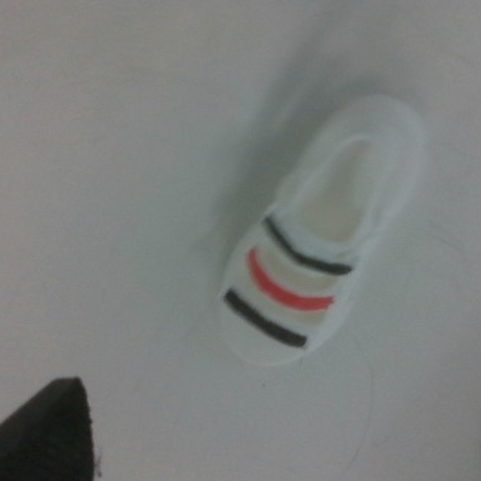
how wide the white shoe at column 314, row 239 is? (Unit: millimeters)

46 millimeters

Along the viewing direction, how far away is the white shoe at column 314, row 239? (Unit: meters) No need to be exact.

0.26 meters

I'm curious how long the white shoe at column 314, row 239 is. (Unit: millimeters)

128 millimeters

